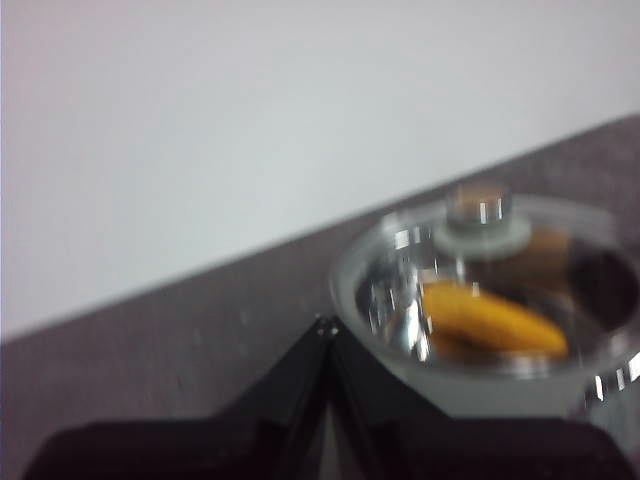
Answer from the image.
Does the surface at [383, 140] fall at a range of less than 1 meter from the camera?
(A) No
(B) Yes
(B) Yes

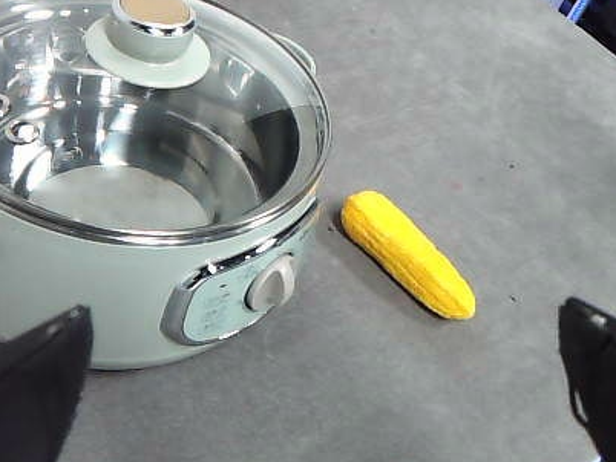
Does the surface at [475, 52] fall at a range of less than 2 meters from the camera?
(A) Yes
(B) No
(A) Yes

